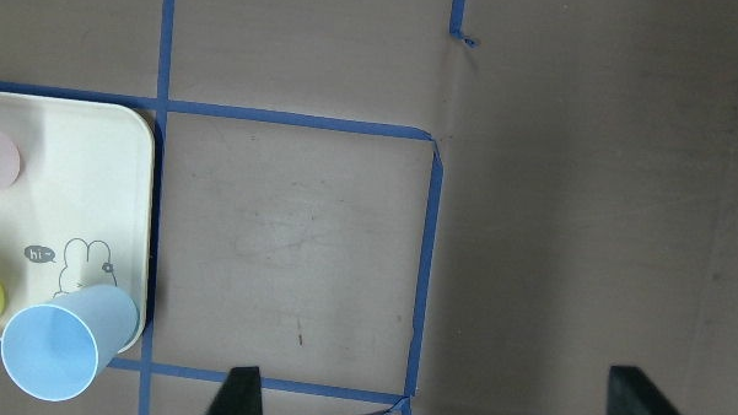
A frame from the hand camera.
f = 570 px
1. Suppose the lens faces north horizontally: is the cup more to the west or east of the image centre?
West
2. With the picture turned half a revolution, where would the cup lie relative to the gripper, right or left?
Right
